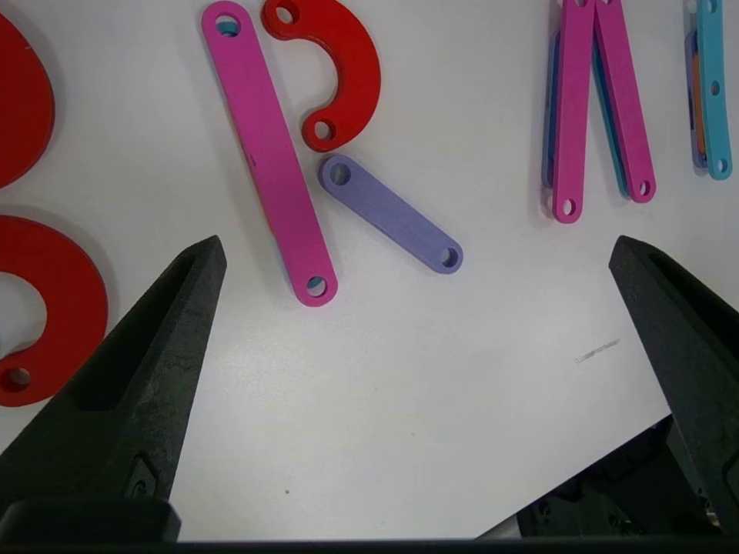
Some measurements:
Please report the distance between the lens and the spot at pixel column 21, row 112. 17.7 cm
Please report the distance between the lens and the spot at pixel column 663, row 473. 42.6 cm
Please report the distance between the lens and the spot at pixel column 24, row 221. 18.2 cm
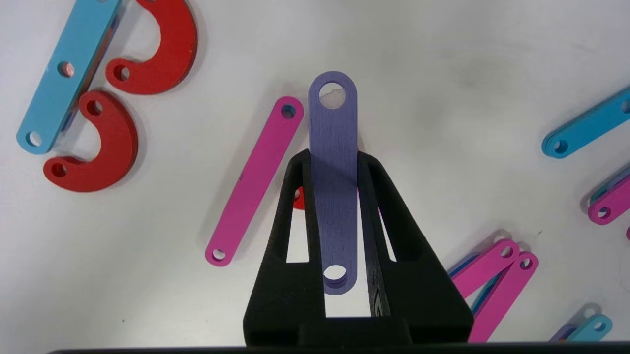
Please report the distance between the lens and the spot at pixel column 223, row 329. 25.3 cm
Please report the distance between the lens and the spot at pixel column 67, row 36. 18.6 cm
Please report the distance between the lens and the spot at pixel column 65, row 105. 19.6 cm
